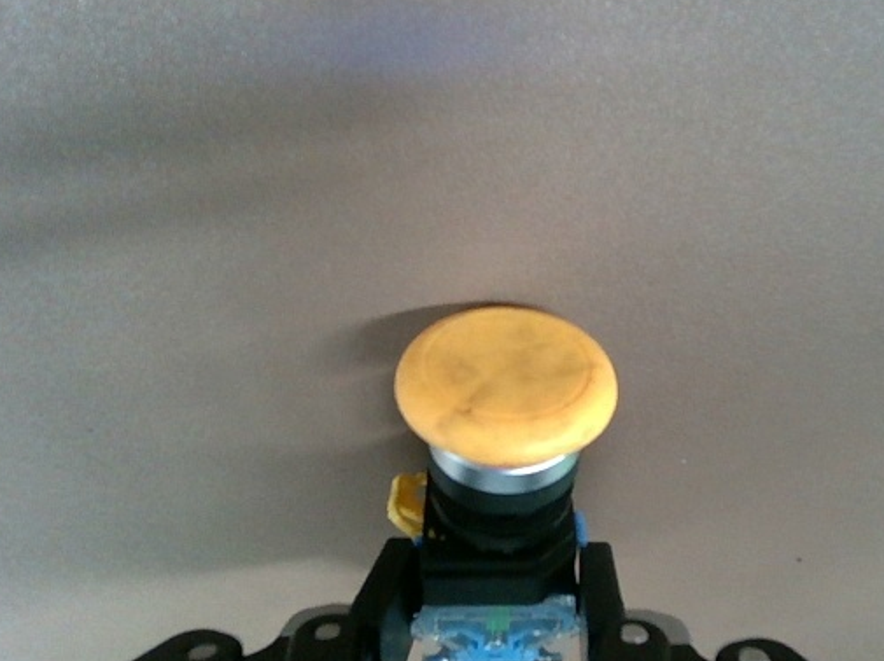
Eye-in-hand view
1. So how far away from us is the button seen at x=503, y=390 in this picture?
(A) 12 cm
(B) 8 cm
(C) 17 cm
(A) 12 cm
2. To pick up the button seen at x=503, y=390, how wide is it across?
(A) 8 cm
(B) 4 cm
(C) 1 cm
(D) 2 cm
(B) 4 cm
